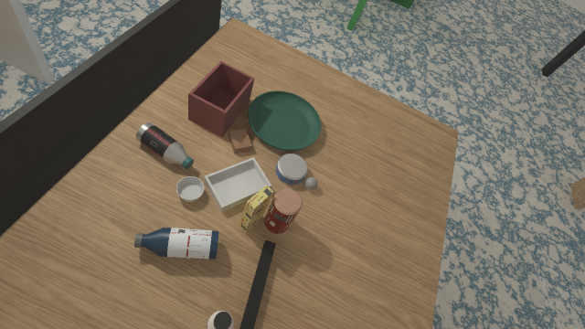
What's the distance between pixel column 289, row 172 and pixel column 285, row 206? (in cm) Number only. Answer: 17.3
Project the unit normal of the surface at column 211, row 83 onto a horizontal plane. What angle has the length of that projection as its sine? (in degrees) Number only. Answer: 90
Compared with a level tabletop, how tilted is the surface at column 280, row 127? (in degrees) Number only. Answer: 0
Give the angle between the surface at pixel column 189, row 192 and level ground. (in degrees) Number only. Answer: 0
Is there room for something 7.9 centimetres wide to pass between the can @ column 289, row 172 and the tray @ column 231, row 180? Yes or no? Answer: no
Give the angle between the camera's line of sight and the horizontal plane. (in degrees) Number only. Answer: 54
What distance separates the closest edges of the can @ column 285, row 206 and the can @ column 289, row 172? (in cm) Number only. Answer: 8.1
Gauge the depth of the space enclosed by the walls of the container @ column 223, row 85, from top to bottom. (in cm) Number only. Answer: 9.7
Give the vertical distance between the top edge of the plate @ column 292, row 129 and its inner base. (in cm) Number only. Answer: 2.7
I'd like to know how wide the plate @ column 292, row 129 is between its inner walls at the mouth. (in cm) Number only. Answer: 21.7
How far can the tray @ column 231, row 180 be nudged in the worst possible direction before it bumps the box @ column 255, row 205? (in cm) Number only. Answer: 3.5
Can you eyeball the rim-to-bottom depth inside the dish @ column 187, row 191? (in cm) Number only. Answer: 2.0
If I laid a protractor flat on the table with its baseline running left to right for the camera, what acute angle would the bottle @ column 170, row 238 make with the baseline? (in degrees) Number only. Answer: 2
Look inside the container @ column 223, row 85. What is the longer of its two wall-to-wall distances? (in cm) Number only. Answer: 14.6
